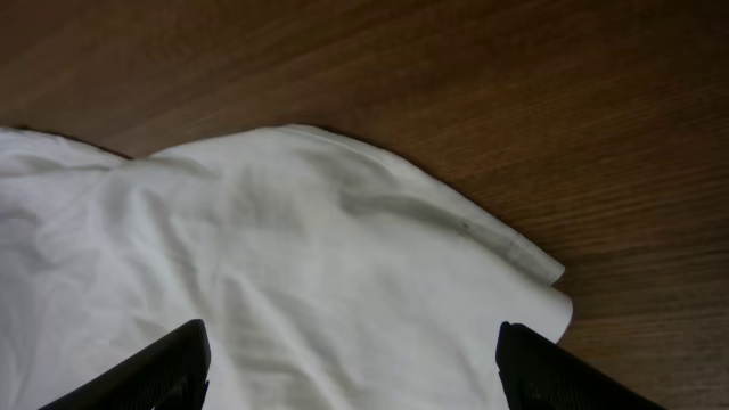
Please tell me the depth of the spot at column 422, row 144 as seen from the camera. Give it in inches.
About 8in.

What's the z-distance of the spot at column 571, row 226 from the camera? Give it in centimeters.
Approximately 18cm.

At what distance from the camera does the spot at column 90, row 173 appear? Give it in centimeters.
Roughly 27cm.

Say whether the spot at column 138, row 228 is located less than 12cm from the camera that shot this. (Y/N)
N

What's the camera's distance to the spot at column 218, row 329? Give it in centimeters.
Roughly 24cm from the viewpoint.

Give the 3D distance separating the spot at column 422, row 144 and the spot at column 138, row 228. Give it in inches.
Close to 8in.

